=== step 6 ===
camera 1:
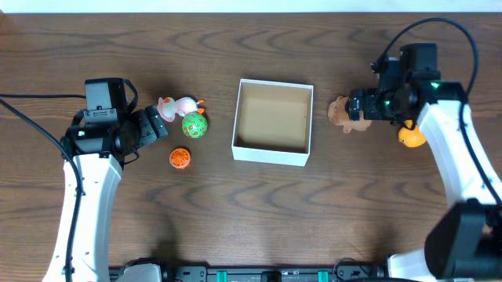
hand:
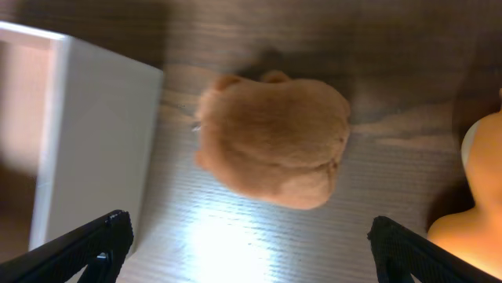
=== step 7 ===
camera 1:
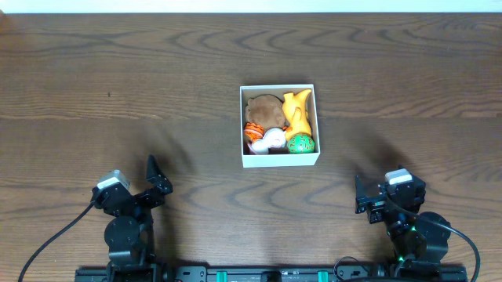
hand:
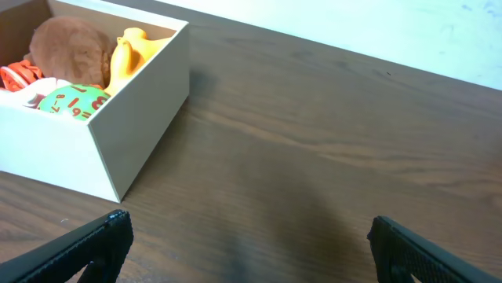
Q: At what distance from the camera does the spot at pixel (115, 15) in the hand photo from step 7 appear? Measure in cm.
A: 29.7 cm
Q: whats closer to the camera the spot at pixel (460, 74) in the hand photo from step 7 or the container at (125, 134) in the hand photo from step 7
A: the container at (125, 134) in the hand photo from step 7
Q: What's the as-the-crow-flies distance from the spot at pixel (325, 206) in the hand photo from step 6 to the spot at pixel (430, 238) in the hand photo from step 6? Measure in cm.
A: 7.9 cm
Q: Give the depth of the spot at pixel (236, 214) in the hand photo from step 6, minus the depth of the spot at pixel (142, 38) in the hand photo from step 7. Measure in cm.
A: -4.7 cm
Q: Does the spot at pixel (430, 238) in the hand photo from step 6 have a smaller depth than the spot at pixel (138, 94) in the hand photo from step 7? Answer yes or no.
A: yes
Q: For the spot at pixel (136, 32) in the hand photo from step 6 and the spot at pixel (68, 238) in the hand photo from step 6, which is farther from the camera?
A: the spot at pixel (136, 32) in the hand photo from step 6
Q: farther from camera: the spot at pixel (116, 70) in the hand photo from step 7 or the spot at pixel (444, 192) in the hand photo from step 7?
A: the spot at pixel (444, 192) in the hand photo from step 7
